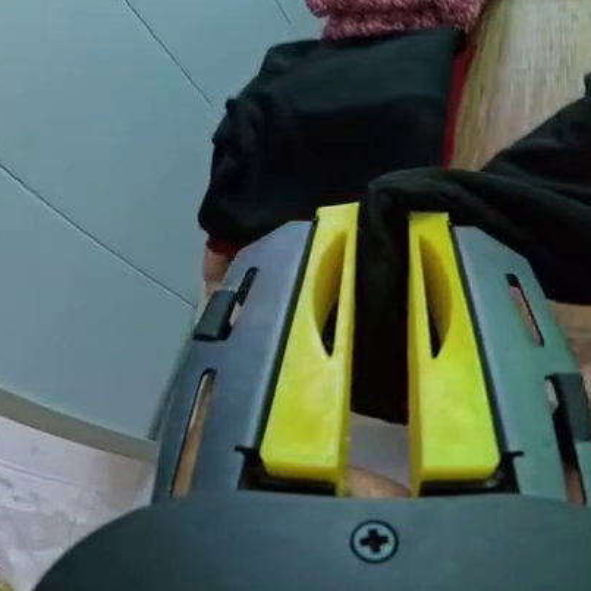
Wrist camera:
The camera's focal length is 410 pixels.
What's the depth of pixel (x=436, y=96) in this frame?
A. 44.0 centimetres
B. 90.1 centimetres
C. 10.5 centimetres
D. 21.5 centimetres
A. 44.0 centimetres

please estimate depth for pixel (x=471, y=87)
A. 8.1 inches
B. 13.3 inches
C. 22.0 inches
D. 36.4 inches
C. 22.0 inches

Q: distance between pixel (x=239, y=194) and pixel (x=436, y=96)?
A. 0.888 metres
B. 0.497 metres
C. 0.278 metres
C. 0.278 metres

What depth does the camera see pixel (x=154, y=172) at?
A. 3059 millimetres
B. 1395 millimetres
B. 1395 millimetres

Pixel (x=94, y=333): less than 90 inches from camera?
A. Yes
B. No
A. Yes

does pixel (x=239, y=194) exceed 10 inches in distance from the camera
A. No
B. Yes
B. Yes

